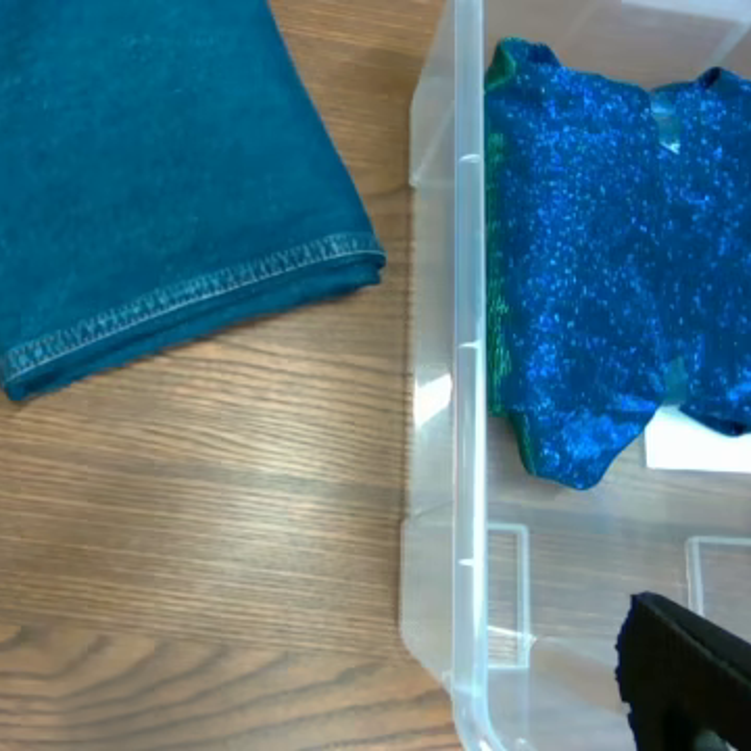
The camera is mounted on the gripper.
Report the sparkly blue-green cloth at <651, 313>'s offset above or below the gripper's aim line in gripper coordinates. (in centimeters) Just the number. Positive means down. 6.6
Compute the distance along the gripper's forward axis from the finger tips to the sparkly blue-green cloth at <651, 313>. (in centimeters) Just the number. 29.6
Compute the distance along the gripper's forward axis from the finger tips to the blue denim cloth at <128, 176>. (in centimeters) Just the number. 27.9
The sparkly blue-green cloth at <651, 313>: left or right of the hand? right
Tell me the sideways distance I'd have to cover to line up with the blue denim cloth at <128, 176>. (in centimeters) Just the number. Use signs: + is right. -8.2
